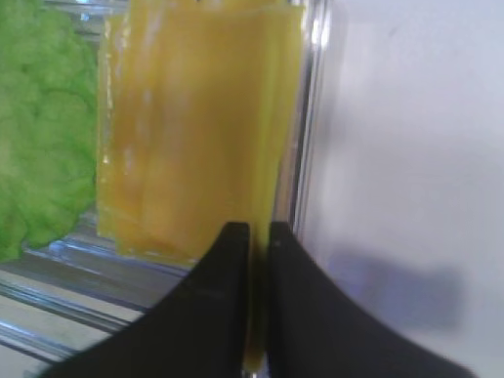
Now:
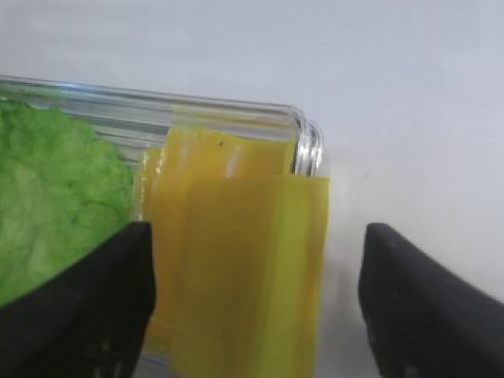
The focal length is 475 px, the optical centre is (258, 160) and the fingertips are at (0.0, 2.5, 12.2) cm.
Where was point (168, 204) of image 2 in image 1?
[140, 86]
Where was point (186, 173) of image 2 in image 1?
[157, 44]
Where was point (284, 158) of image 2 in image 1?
[276, 0]
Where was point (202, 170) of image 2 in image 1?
[177, 39]
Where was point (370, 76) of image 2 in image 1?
out of view
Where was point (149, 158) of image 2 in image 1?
[112, 28]
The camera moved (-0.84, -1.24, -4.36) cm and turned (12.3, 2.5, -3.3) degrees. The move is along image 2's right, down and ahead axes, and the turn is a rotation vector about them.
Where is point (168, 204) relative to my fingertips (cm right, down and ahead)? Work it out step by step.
In image 1: (140, 86)
Lens distortion: small
Without the rotation = (140, 86) rotated by (-12.3, -2.5, 3.3) degrees = (121, 181)
Shift in x = 121 - 168 = -47 px
Pixels from centre = 121 - 258 = -137 px
Depth = (focal length * move right - pixels from centre * move ahead) / shift = (475 * (-0.84) - (-137) * (-4.36)) / (-47) = (-399 - 597.32) / (-47) = -996.32 / (-47) = 21.2 cm
Right of the camera = (x - centre x) * depth / focal length = (168 - 258) * 21.2 / 475 = -4.0 cm
Down from the camera = (y - centre y) * depth / focal length = (204 - 160) * 21.2 / 475 = 2.0 cm
From the fingertips = (right, down, depth) - fingertips = (-4.0, 2.0, 21.2) - (0.0, 2.5, 12.2) = (-4.0, -0.5, 9.0) cm
Between the fingers? no
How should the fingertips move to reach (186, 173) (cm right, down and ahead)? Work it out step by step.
In image 1: (157, 44)
Lens distortion: small
Without the rotation = (157, 44) rotated by (-12.3, -2.5, 3.3) degrees = (142, 142)
Shift in x = 142 - 186 = -44 px
Pixels from centre = 142 - 258 = -116 px
Depth = (focal length * move right - pixels from centre * move ahead) / shift = (475 * (-0.84) - (-116) * (-4.36)) / (-44) = (-399 - 505.76) / (-44) = -904.76 / (-44) = 20.6 cm
Right of the camera = (x - centre x) * depth / focal length = (186 - 258) * 20.6 / 475 = -3.1 cm
Down from the camera = (y - centre y) * depth / focal length = (173 - 160) * 20.6 / 475 = 0.6 cm
From the fingertips = (right, down, depth) - fingertips = (-3.1, 0.6, 20.6) - (0.0, 2.5, 12.2) = (-3.1, -1.9, 8.4) cm
Between the fingers? no
